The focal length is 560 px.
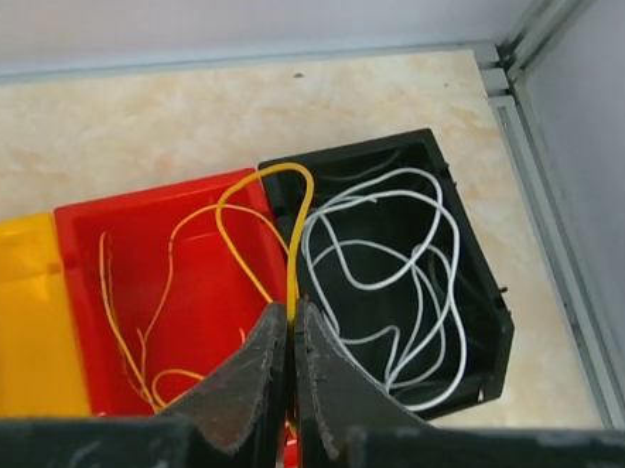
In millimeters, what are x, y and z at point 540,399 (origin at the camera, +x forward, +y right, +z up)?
(401, 166, -121)

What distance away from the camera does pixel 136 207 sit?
32.0 centimetres

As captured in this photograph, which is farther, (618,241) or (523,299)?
(618,241)

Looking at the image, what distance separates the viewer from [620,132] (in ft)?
1.446

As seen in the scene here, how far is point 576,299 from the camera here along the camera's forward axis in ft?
1.478

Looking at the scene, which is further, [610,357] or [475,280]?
[610,357]

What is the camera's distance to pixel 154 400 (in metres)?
0.333

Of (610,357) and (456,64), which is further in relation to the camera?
(456,64)

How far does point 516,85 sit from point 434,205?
253 millimetres

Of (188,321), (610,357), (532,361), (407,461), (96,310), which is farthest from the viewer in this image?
(610,357)

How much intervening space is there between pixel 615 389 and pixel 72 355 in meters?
0.389

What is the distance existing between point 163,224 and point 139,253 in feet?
0.116

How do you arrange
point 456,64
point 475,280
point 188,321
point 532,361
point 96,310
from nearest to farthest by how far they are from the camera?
1. point 96,310
2. point 475,280
3. point 188,321
4. point 532,361
5. point 456,64

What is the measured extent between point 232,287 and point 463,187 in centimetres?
20.3

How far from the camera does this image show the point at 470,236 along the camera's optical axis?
1.146 ft

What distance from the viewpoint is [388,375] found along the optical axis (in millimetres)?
364

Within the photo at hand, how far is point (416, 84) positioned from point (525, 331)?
224 millimetres

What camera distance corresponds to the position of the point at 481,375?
13.96 inches

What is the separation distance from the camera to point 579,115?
0.483m

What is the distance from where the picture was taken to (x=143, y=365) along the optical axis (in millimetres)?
357

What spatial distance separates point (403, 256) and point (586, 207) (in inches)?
7.58

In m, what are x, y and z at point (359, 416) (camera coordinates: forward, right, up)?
(0.077, 0.007, -0.026)

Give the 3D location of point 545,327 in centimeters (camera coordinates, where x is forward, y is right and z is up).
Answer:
(42.1, 17.7, -7.1)
